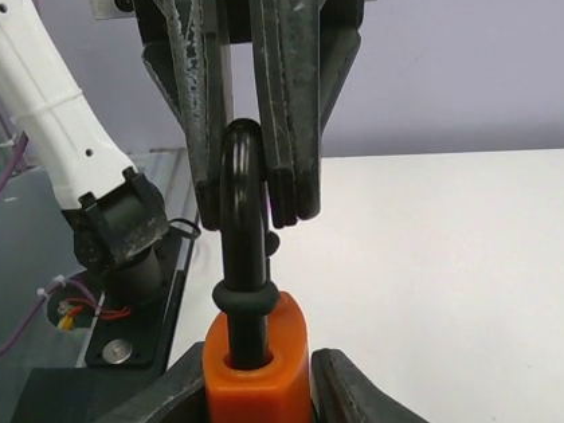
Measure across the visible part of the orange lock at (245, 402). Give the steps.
Physical span ≈ 1.9 cm
Endpoints: (208, 405), (310, 399)
Span in the image = sqrt((310 - 208)^2 + (405 - 399)^2) = 102 px
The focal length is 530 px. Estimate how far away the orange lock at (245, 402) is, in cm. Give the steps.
Depth = focal length * physical span / span in the image = 530 * 1.9 / 102 = 9.9 cm
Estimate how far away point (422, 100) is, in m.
0.717
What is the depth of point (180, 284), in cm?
59.1
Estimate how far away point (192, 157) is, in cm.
8.6
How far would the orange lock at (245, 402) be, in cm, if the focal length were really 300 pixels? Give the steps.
Depth = focal length * physical span / span in the image = 300 * 1.9 / 102 = 5.6 cm
